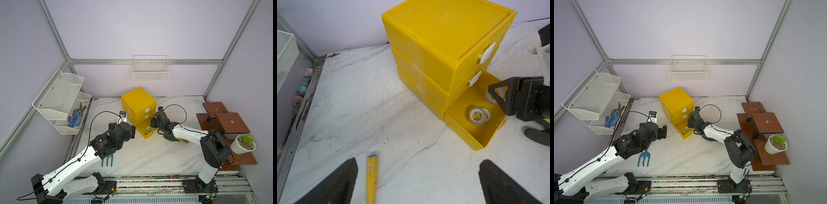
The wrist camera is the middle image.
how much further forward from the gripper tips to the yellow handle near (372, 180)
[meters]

Approximately 0.120 m.

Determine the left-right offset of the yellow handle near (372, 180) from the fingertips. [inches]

Probably 4.4 in to the left.

